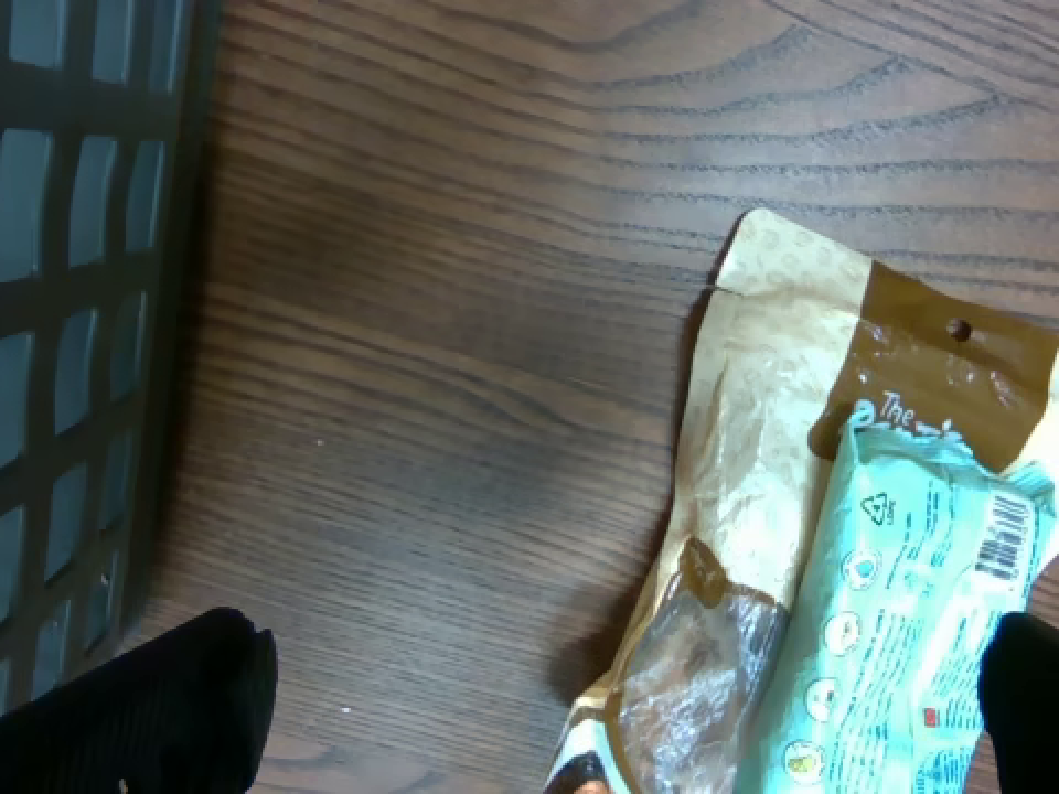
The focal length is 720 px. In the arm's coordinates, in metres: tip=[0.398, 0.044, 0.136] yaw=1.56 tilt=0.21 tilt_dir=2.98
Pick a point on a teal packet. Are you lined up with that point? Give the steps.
Teal packet: pixel (932, 539)
Spot straight below the gripper: (587, 393)
Offset right in the image ~ 0.097 m
Offset up in the image ~ -0.032 m
Image right, in the arm's axes = (cos(yaw), sin(yaw)) = (cos(1.56), sin(1.56)) = (0.011, 1.000)
Image up, in the arm's axes = (-sin(yaw), cos(yaw)) = (-1.000, 0.011)
Move = offset right * image right + offset up * image up = 0.097 * (0.011, 1.000) + (-0.032) * (-1.000, 0.011) = (0.033, 0.097) m
Target = tip + move = (0.398, 0.044) + (0.033, 0.097) = (0.431, 0.141) m
Length of the move = sqrt(0.033**2 + 0.097**2) = 0.102 m
Lined up (within 0.02 m)? 0.102 >= 0.02, so no
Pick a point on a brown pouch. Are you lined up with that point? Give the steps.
Brown pouch: pixel (837, 342)
Spot straight below the gripper: (587, 393)
Offset right in the image ~ 0.074 m
Offset up in the image ~ 0.020 m
Image right, in the arm's axes = (cos(yaw), sin(yaw)) = (cos(1.56), sin(1.56)) = (0.011, 1.000)
Image up, in the arm's axes = (-sin(yaw), cos(yaw)) = (-1.000, 0.011)
Move = offset right * image right + offset up * image up = 0.074 * (0.011, 1.000) + 0.020 * (-1.000, 0.011) = (-0.019, 0.074) m
Target = tip + move = (0.398, 0.044) + (-0.019, 0.074) = (0.379, 0.118) m
Length of the move = sqrt((-0.019)**2 + 0.074**2) = 0.076 m
Lined up (within 0.02 m)? 0.076 >= 0.02, so no
